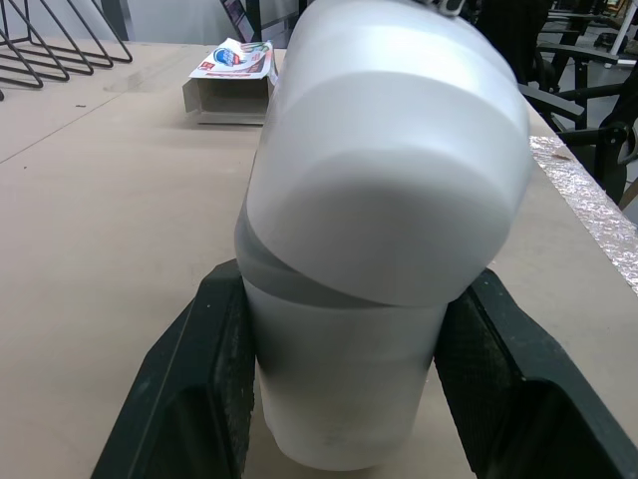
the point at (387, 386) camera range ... 8.0 centimeters.
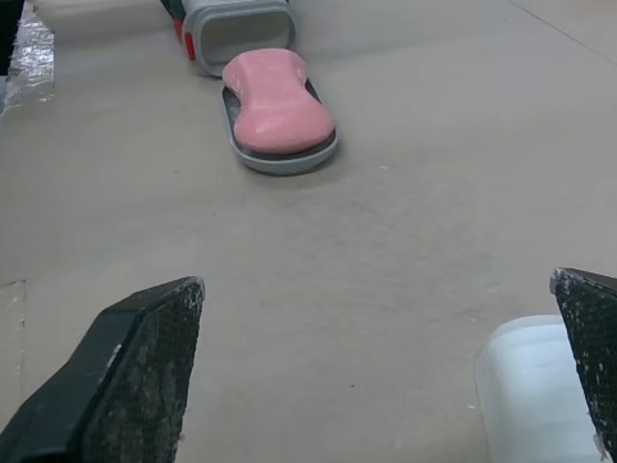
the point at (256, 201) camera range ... 23.7 centimeters.
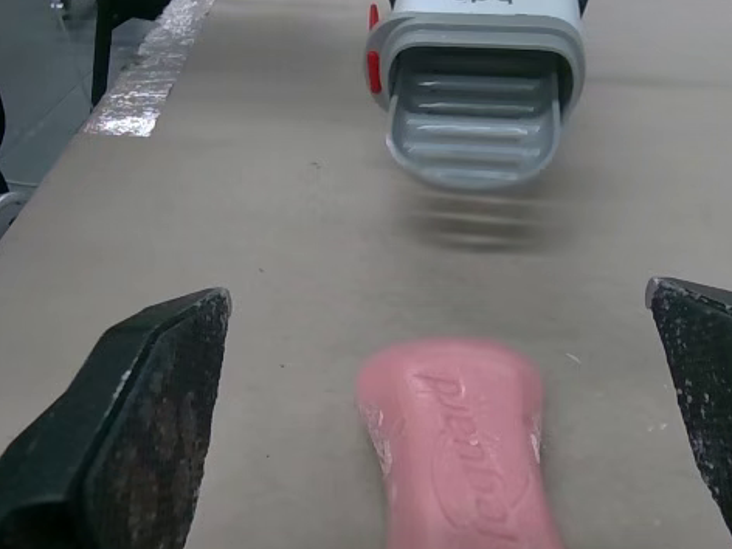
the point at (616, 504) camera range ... 14.7 centimeters.
